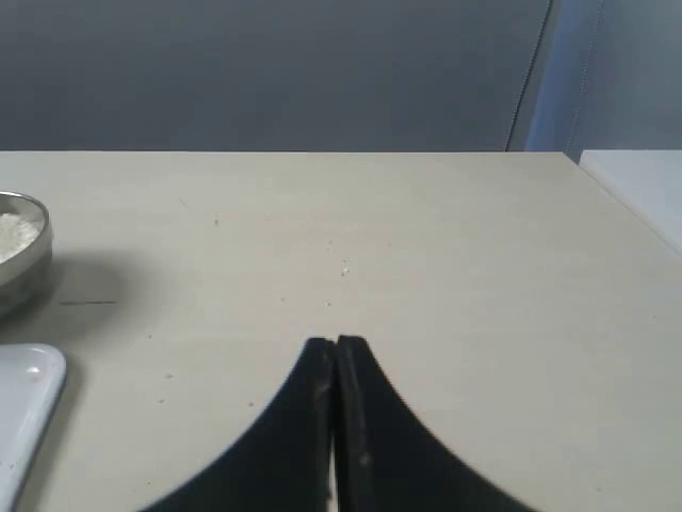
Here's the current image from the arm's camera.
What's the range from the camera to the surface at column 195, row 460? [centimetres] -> 30.4
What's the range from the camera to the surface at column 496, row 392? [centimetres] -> 35.5
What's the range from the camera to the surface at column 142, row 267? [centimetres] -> 45.9
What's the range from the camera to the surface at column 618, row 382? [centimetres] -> 36.7
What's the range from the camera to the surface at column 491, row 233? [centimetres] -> 52.5
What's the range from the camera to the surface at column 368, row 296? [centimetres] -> 43.6
